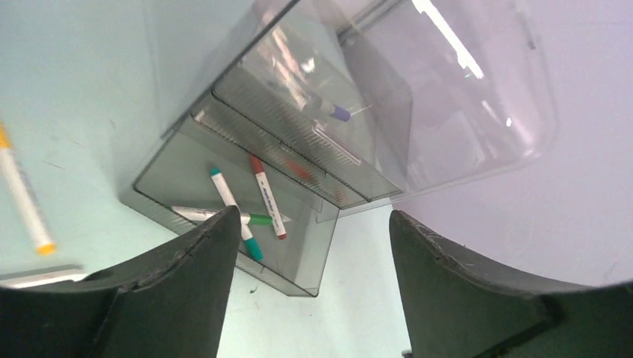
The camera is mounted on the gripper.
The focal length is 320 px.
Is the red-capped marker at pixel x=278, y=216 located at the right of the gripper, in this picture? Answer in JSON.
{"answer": false}
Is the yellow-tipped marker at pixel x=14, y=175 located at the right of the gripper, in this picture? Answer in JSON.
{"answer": false}
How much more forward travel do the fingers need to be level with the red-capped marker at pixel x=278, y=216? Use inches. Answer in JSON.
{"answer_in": 6.0}
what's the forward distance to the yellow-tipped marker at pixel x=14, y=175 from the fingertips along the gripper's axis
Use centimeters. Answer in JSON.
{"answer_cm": 8.7}
